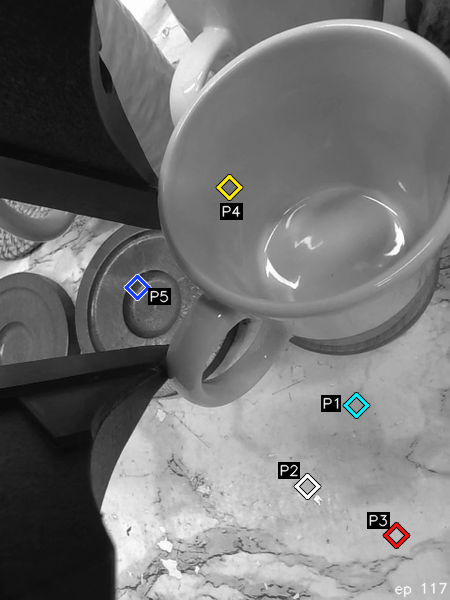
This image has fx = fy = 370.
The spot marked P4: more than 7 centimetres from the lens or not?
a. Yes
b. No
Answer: a. Yes
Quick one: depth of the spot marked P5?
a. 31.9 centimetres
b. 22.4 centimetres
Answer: b. 22.4 centimetres
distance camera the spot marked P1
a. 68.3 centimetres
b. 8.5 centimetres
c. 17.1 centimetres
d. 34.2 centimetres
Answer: c. 17.1 centimetres
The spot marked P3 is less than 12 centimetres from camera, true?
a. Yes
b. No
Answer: b. No
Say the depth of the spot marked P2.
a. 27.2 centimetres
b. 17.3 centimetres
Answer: b. 17.3 centimetres
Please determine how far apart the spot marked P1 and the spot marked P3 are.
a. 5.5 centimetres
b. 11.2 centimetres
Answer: a. 5.5 centimetres
